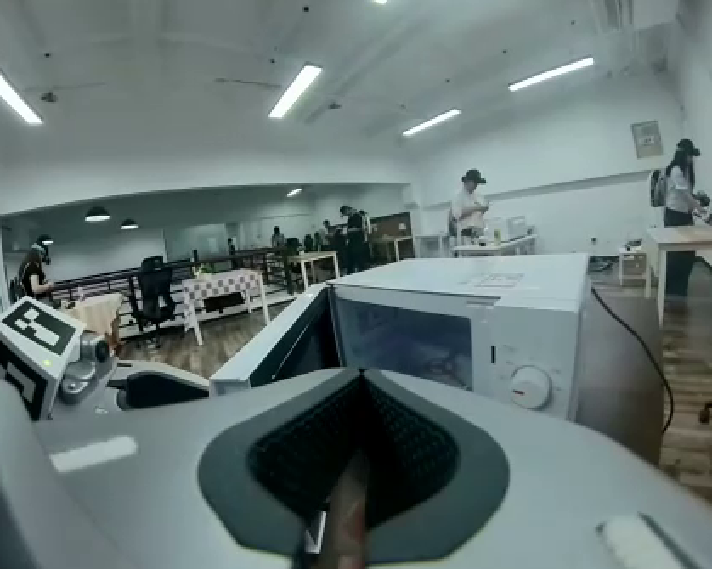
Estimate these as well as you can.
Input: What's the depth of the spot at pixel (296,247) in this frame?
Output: Approximately 525.4 centimeters.
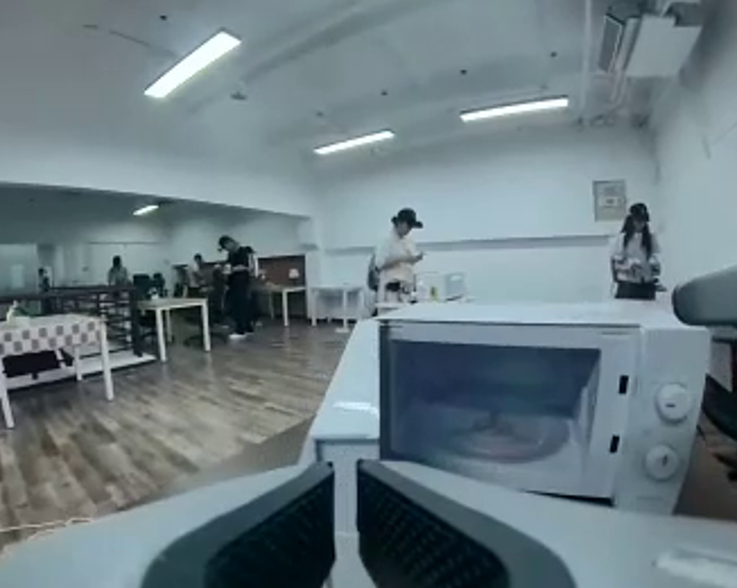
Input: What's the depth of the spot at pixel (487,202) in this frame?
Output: Approximately 505.6 centimeters.
